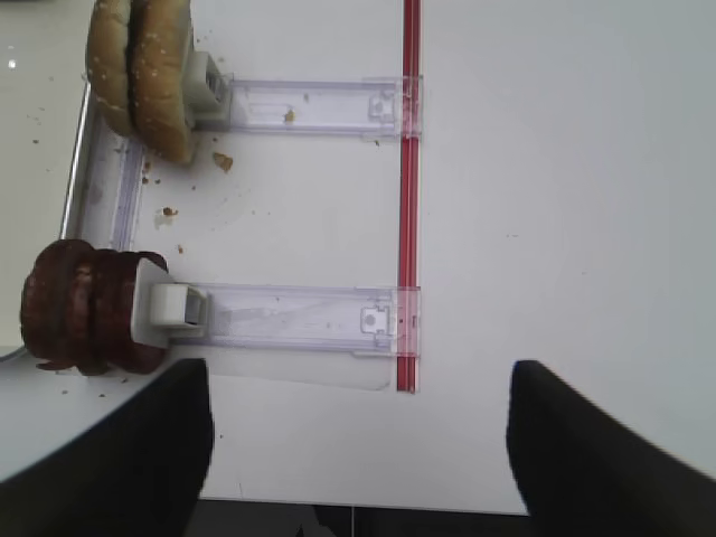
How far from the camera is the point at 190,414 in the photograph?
0.347 ft

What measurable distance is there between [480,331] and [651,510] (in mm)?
233

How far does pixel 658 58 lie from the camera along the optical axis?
1.101 ft

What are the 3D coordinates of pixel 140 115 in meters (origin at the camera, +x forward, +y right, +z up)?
(0.268, -0.107, 0.066)

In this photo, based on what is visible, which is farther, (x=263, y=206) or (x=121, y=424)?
(x=263, y=206)

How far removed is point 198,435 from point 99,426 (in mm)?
25

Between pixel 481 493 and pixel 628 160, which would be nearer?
pixel 481 493

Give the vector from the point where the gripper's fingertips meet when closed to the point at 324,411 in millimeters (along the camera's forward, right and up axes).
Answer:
(169, -19, -51)

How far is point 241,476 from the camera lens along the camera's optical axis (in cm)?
28.2

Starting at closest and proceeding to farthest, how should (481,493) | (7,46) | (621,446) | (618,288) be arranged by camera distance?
(621,446) → (481,493) → (618,288) → (7,46)

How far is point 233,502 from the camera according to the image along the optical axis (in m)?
0.281

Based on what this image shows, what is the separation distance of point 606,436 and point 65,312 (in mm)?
231

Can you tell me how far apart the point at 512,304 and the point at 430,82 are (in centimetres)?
14.4

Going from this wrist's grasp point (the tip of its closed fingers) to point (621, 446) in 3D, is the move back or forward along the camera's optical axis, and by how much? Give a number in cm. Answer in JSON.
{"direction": "back", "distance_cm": 3.7}

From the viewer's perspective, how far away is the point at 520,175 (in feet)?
1.046

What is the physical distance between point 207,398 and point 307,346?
18.0 centimetres

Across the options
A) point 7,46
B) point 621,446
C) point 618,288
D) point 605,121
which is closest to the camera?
point 621,446

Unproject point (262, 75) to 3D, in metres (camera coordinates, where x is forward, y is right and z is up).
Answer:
(0.339, -0.061, 0.109)

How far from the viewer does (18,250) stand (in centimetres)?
31.3

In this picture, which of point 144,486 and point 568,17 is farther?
point 568,17

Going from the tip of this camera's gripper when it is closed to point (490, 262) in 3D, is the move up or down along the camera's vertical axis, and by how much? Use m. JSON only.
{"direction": "up", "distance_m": 0.027}

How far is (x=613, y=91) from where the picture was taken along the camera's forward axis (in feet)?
1.085

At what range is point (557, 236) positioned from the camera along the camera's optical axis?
0.309m

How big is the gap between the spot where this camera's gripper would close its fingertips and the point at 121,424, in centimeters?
4.9

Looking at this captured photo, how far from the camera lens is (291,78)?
0.338 m

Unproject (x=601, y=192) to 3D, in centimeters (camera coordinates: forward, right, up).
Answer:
(31.5, 13.8, 3.4)

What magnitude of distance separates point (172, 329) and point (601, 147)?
26.2 centimetres
